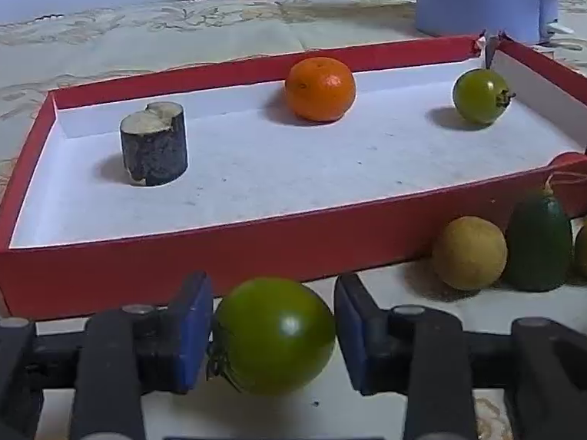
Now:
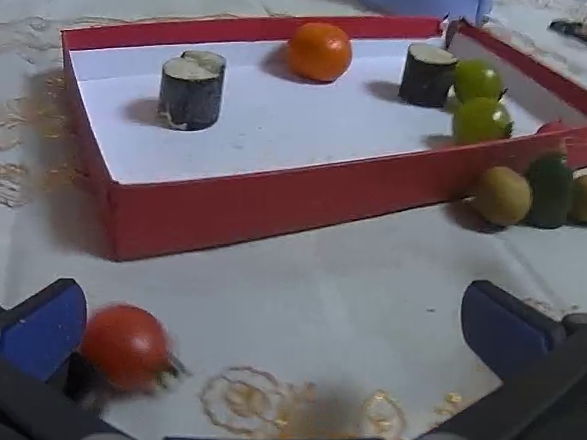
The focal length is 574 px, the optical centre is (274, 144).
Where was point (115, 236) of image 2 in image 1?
[6, 299]
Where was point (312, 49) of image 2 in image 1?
[304, 88]
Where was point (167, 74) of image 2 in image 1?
[122, 130]
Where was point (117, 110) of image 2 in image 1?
[90, 168]
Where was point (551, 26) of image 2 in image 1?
out of view
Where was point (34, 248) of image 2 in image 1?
out of view
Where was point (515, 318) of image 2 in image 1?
on the gripper
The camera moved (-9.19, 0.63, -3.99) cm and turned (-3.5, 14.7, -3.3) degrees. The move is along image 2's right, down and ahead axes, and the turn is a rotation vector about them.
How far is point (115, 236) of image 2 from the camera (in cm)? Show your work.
Same point in image 1: (6, 299)
Lens distortion: too large to triangulate
Depth by eye ~ 20.4 cm
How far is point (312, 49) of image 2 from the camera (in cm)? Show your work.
Same point in image 1: (304, 88)
Lens distortion: small
With the camera's turn undone = (304, 88) rotated by (3.5, -14.7, 3.3) degrees = (159, 48)
Shift in x = 159 - 312 = -153 px
Pixels from centre = 159 - 274 = -115 px
Depth = (focal length * move right - pixels from centre * move ahead) / shift = (574 * (-9.19) - (-115) * (-3.99)) / (-153) = (-5275.06 - 458.85) / (-153) = -5733.91 / (-153) = 37.5 cm
